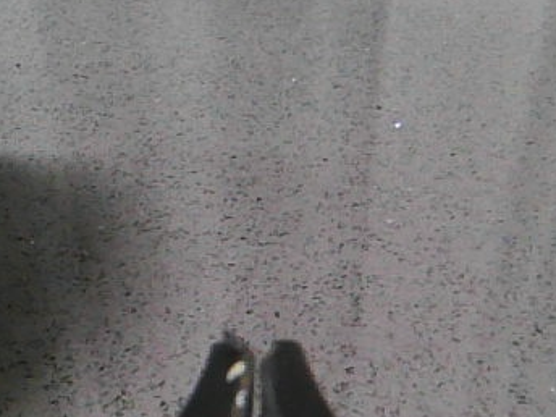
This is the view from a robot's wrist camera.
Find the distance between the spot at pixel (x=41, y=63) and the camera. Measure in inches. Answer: About 19.5 inches.
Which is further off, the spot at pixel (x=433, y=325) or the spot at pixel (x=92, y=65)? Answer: The spot at pixel (x=92, y=65).
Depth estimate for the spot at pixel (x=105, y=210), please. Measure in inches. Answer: About 14.8 inches.
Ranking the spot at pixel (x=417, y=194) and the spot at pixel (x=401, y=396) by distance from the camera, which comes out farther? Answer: The spot at pixel (x=417, y=194).
